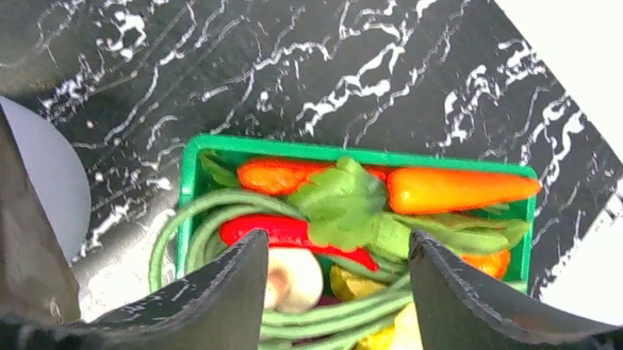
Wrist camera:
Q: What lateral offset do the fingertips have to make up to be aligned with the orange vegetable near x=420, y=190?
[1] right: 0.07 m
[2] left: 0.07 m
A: 1
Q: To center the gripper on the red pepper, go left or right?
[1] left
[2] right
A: 1
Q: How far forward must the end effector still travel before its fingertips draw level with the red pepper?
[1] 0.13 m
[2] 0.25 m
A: 1
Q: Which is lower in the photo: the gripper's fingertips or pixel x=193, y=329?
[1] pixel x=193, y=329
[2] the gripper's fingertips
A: 1
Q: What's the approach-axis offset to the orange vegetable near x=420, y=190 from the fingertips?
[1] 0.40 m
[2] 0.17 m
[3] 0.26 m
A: 2
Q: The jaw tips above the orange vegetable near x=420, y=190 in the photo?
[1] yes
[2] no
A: 2
